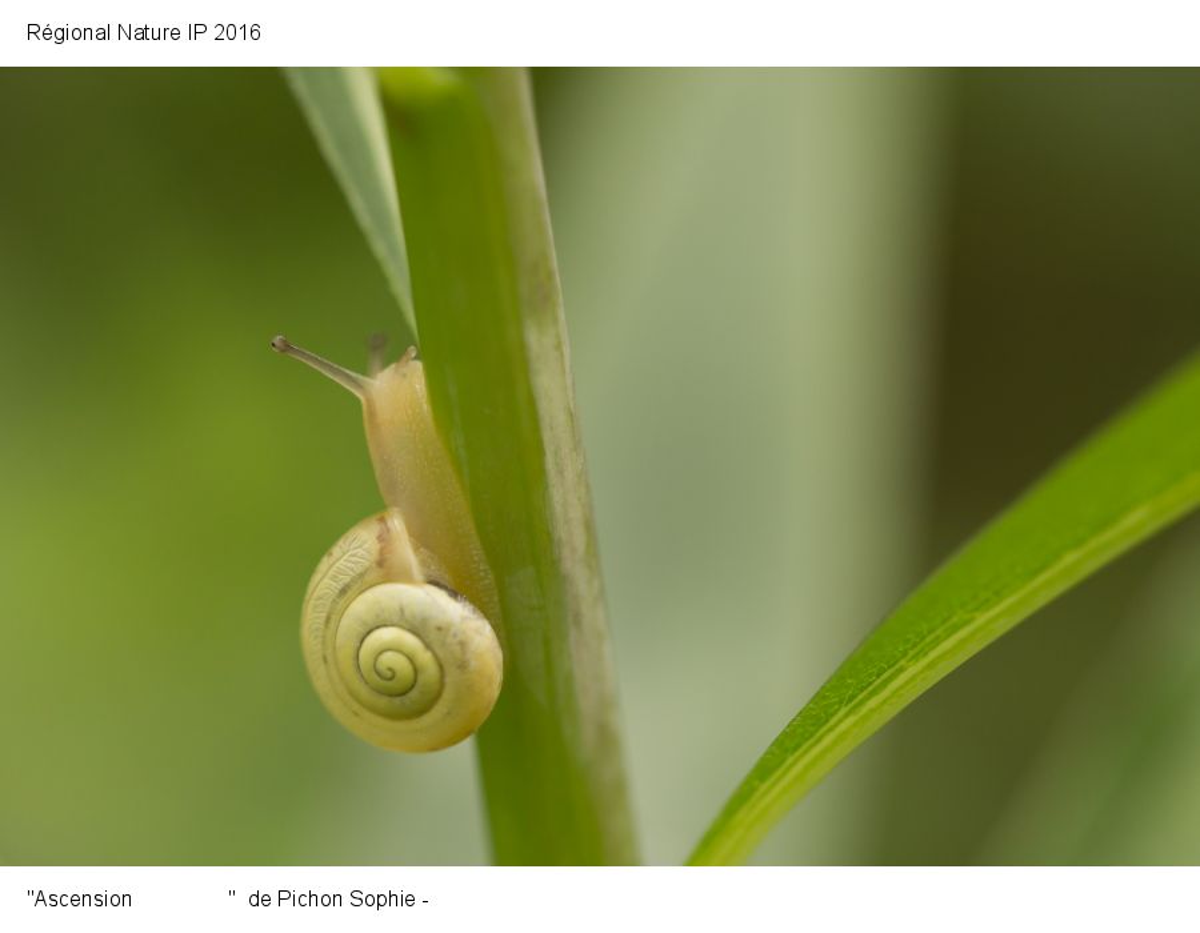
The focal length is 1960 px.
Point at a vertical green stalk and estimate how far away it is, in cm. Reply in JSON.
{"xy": [514, 453], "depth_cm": 9.2}
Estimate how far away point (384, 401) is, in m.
0.113
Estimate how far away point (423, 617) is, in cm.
10.6
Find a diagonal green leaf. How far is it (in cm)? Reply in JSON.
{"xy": [358, 161], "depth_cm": 10.4}
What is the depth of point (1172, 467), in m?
0.081
